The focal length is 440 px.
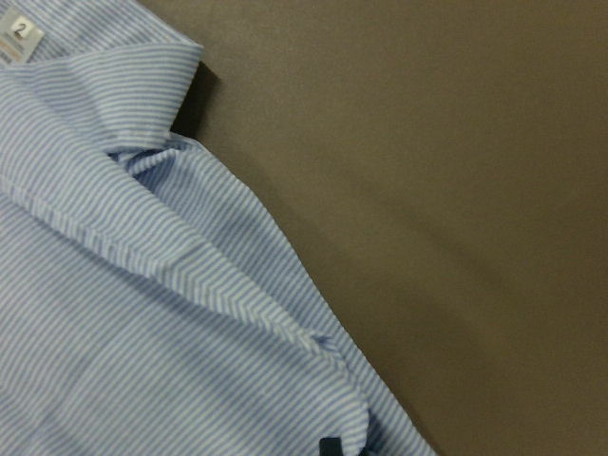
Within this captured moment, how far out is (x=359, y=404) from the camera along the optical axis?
14.9cm

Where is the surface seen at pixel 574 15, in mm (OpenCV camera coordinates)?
(109, -86, 178)

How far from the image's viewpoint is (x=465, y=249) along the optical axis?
17.0 cm

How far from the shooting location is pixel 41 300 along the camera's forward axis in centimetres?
16.9

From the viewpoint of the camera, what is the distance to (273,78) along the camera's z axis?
0.189 m

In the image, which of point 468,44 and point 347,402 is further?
point 468,44

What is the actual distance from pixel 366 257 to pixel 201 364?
0.074 metres

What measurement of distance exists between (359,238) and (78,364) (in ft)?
0.382

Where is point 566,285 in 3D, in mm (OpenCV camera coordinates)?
(98, 22, 164)

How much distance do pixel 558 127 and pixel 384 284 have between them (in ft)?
0.302

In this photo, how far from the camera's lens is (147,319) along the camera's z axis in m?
0.163

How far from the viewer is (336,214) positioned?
0.178 m

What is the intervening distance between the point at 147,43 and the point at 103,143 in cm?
5.0

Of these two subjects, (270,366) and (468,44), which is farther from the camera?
(468,44)

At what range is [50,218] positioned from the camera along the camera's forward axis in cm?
16.5

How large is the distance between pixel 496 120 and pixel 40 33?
0.203 metres

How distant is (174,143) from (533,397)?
0.171 m

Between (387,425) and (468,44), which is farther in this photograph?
(468,44)

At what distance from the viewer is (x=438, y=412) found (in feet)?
0.536

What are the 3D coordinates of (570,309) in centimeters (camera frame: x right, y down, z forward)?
(9.8, 3.1, 16.3)

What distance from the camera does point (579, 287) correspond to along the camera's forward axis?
16.3 centimetres
